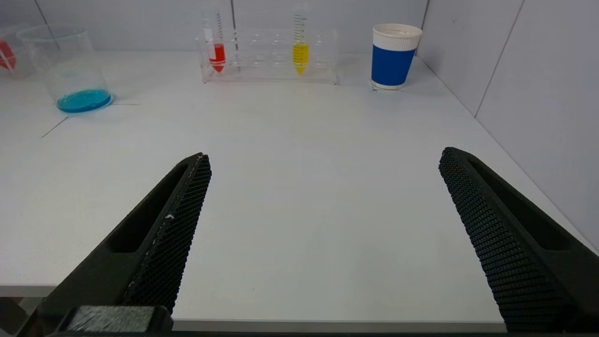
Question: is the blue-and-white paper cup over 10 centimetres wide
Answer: no

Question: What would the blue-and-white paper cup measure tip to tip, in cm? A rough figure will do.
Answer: approx. 11 centimetres

